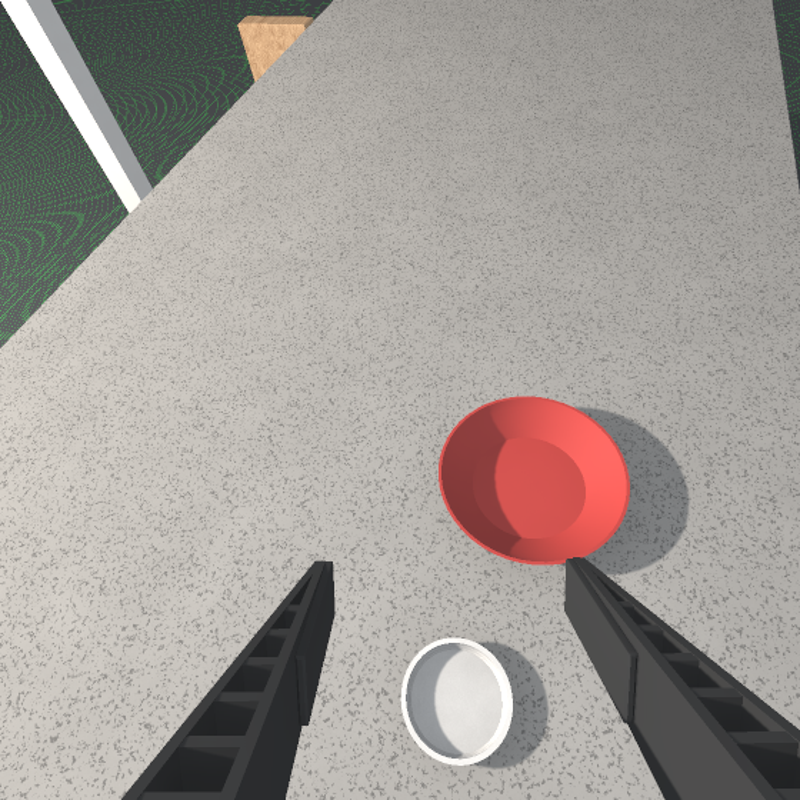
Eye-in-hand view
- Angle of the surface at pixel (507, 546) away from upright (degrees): 48
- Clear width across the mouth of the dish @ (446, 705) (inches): 2
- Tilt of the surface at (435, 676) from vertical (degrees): 90
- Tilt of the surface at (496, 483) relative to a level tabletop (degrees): 0
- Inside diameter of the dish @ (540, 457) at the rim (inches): 5
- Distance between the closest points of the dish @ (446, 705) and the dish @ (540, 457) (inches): 2
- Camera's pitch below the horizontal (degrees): 55
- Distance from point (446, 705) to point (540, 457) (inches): 7
